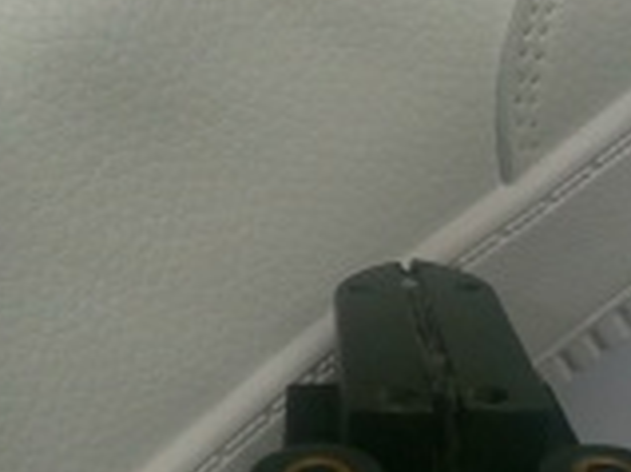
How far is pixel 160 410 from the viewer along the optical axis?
121mm

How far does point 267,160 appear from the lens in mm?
125

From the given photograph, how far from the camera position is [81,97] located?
4.58 inches

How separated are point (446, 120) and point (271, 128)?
0.026 meters

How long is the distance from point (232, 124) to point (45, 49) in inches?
1.05

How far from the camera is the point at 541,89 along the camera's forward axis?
12.7 cm

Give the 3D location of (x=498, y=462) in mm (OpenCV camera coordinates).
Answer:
(16, 20, 75)

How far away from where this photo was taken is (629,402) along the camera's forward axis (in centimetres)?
18.5

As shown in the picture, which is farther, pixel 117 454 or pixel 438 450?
pixel 117 454

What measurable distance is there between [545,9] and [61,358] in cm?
8.4

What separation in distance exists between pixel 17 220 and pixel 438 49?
6.4cm

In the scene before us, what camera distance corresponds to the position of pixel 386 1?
0.126 metres

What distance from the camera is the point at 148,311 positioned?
0.395 feet

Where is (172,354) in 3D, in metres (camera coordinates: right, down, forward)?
(-0.020, 0.017, 0.121)

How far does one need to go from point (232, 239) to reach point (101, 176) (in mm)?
20

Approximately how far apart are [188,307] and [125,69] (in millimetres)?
34

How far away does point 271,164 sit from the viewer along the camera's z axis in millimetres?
125

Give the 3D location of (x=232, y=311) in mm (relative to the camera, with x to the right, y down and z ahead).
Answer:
(-12, 11, 124)

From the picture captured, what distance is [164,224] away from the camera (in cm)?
12.1

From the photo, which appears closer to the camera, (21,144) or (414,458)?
(414,458)
